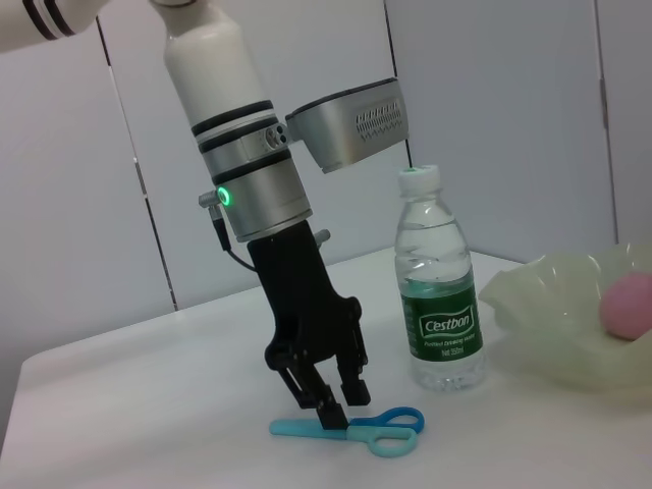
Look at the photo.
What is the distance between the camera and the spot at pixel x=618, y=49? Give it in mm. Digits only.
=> 562
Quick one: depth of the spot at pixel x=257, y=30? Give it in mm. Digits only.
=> 858
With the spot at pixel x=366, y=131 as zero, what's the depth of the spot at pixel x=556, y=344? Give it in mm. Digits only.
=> 63
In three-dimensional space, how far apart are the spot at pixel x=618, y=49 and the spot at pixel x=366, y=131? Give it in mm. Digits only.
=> 308
